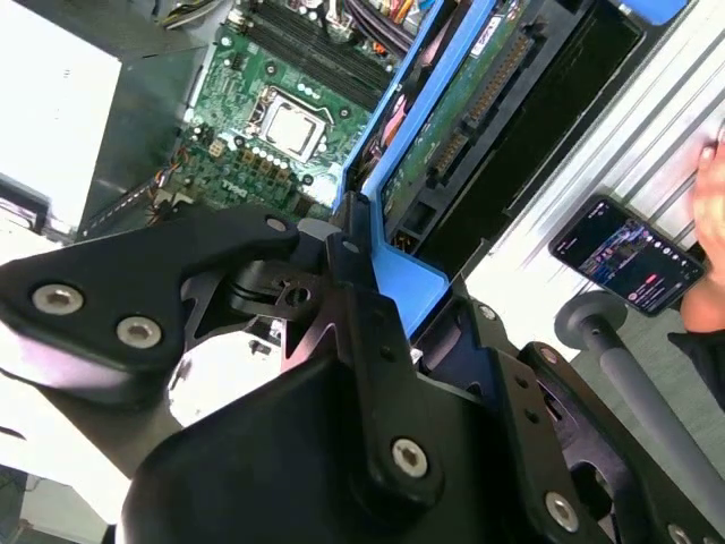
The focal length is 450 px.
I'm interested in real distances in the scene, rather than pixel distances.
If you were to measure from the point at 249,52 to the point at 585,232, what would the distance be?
1.204 ft

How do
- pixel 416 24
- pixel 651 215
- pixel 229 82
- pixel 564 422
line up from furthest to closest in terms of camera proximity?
pixel 651 215 > pixel 229 82 > pixel 416 24 > pixel 564 422

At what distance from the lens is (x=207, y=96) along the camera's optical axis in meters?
0.409

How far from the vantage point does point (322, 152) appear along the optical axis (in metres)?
0.425

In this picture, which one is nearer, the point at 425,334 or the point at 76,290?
the point at 76,290

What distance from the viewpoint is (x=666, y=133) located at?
1.379 ft

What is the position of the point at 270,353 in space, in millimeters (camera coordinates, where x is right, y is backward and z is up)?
(-72, -353, -66)

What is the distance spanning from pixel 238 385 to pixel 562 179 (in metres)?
0.476

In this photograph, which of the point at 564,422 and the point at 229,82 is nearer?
the point at 564,422

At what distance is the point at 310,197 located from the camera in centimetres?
45.1

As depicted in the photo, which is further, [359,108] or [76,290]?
[359,108]

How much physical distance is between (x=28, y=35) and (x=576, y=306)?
0.540m

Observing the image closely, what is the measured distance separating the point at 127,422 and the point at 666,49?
0.490 meters

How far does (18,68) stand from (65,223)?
0.341ft

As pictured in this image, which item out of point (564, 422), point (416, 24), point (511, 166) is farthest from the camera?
point (416, 24)

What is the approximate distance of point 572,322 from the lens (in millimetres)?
520

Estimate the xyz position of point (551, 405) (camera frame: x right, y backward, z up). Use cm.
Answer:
(4.7, -11.0, -3.4)

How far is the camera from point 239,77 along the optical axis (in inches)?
15.74

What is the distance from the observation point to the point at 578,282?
50.4 centimetres

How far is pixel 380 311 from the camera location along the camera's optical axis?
0.093m

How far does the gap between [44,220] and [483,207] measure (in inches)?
12.83

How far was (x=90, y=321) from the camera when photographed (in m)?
0.065

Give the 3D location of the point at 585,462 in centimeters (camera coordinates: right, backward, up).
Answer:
(5.1, -10.1, -4.4)
